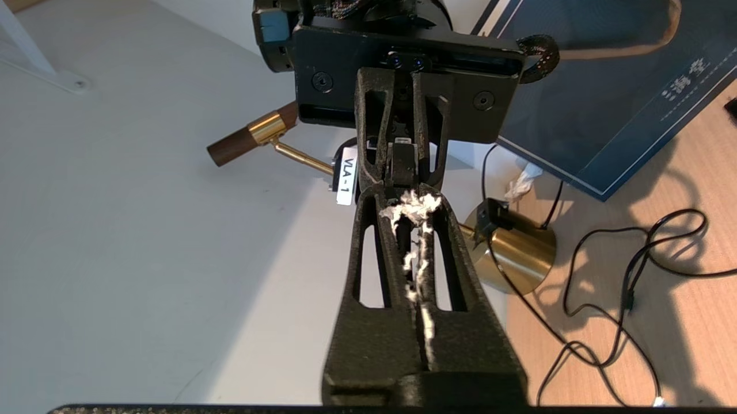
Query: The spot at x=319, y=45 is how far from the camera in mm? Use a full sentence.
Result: The spot at x=319, y=45 is at a depth of 179 mm.
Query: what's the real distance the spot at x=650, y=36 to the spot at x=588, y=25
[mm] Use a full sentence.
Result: Taking depth into account, the spot at x=650, y=36 and the spot at x=588, y=25 are 55 mm apart.
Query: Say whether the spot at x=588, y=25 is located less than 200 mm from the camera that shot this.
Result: No.
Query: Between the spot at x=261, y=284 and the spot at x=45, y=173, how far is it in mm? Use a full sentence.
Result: The vector from the spot at x=45, y=173 to the spot at x=261, y=284 has a length of 300 mm.
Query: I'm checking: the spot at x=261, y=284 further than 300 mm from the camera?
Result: Yes.
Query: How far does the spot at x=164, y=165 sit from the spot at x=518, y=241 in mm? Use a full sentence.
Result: In the real scene, the spot at x=518, y=241 and the spot at x=164, y=165 are separated by 506 mm, point to point.
